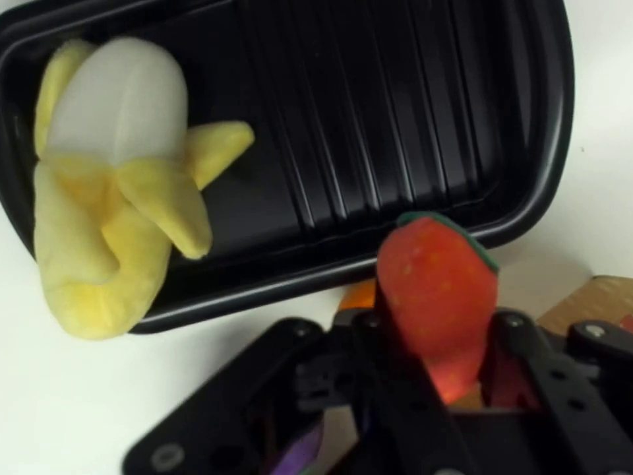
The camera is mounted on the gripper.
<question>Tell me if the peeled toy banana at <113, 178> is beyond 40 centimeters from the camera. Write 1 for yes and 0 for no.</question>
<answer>0</answer>
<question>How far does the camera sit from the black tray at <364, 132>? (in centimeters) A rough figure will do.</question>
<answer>23 centimeters</answer>
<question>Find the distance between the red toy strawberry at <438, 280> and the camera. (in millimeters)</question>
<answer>139 millimeters</answer>
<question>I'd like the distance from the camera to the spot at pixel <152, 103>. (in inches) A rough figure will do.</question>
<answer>8 inches</answer>
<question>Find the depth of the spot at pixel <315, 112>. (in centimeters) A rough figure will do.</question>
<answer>23 centimeters</answer>
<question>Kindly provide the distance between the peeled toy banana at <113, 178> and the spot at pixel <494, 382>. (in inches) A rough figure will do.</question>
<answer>6 inches</answer>
